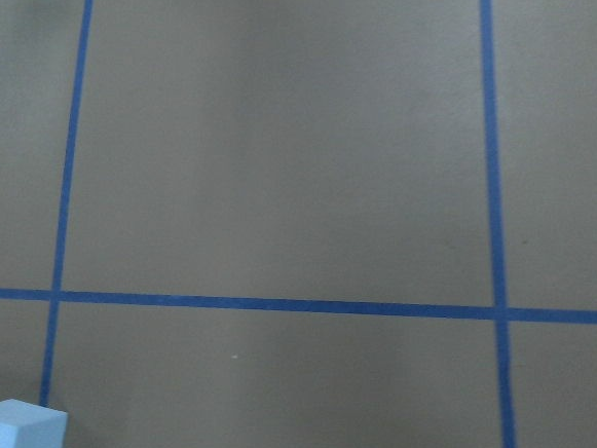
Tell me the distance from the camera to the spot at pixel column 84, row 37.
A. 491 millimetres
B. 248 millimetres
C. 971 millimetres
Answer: A
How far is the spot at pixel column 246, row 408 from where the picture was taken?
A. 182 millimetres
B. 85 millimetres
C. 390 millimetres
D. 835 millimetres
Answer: C
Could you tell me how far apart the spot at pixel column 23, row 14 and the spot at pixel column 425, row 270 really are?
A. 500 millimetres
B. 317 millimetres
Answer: A
